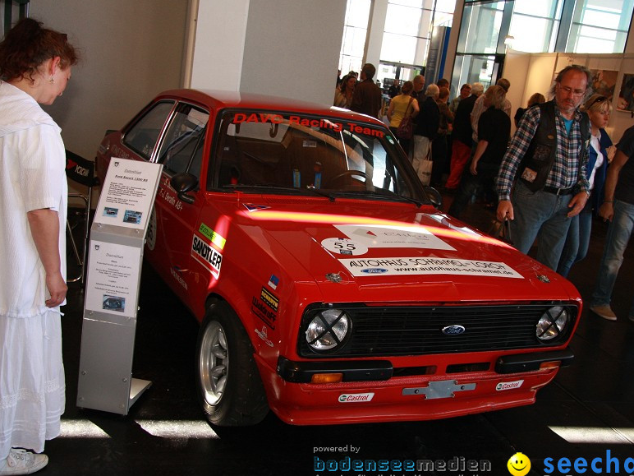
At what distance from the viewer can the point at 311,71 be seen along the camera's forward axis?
8.02 metres

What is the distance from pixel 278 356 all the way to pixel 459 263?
3.31ft

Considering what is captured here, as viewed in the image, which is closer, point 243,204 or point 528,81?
point 243,204

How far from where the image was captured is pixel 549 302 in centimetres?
312

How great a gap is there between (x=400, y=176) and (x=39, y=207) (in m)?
2.48

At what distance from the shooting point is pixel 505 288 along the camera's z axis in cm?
303

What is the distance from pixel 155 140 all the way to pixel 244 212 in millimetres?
1496

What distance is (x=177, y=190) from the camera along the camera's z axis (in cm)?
361

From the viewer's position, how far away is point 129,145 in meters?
4.94

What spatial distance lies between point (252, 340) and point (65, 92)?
544 centimetres

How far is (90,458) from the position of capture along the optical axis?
2882 millimetres

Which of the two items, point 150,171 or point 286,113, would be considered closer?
point 150,171

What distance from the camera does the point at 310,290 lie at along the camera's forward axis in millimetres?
2654

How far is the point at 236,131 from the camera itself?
3.90m

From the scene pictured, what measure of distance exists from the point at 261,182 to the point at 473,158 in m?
4.52

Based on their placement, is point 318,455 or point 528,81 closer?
point 318,455

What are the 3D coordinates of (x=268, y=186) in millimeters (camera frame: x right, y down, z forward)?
(-276, -297, 3815)

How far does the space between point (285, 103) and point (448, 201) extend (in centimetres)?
672

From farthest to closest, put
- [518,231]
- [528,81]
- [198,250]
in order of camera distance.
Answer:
[528,81], [518,231], [198,250]

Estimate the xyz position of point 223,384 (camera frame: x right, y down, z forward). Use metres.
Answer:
(-0.45, 0.70, 3.17)

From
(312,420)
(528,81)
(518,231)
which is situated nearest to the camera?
(312,420)

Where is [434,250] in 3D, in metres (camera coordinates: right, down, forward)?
(0.58, 0.06, 3.27)

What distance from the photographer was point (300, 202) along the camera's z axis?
3741 mm
